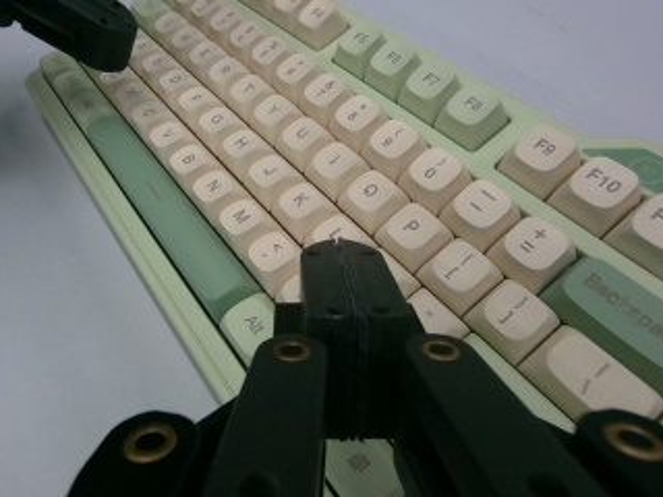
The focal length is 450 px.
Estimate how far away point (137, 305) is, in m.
0.178
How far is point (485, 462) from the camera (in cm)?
4.6
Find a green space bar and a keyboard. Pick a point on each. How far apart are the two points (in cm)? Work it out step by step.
Green space bar: pixel (214, 274), depth ≈ 14.7 cm
Keyboard: pixel (284, 133), depth ≈ 17.0 cm
Difference in the image plane ≈ 5.6 cm
Depth difference = 17.0 − 14.7 = 2.3 cm
Total distance = √(difference in the image plane² + depth difference²) = √(5.6² + 2.3²) = 6.1 cm
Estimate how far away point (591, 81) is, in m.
0.197
